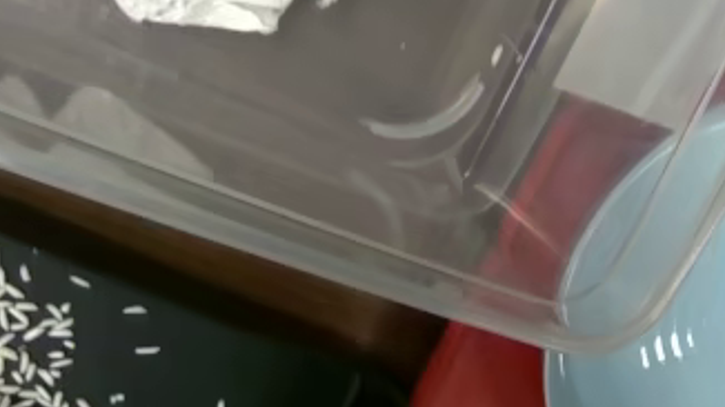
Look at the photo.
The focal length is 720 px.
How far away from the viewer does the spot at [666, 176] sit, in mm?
145

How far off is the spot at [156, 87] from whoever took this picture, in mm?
215

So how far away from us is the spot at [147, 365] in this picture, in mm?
239

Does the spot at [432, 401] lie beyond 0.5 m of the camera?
No.

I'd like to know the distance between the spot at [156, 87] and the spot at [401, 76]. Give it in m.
0.073

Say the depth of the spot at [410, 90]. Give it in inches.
9.0

